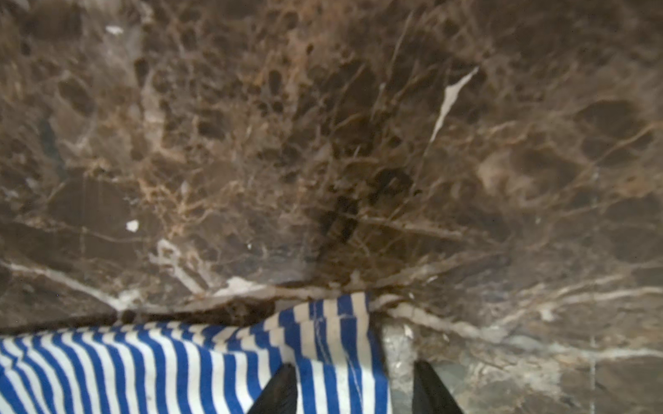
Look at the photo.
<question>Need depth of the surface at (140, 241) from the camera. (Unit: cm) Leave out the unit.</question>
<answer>9.8</answer>
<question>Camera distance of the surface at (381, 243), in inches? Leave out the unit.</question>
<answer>3.3</answer>
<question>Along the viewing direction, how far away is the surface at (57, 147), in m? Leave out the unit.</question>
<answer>0.093</answer>
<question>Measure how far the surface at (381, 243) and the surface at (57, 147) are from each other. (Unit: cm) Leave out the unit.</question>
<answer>10.1</answer>
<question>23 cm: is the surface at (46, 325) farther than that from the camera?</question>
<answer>No.</answer>
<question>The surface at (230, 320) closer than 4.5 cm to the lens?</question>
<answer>No.</answer>
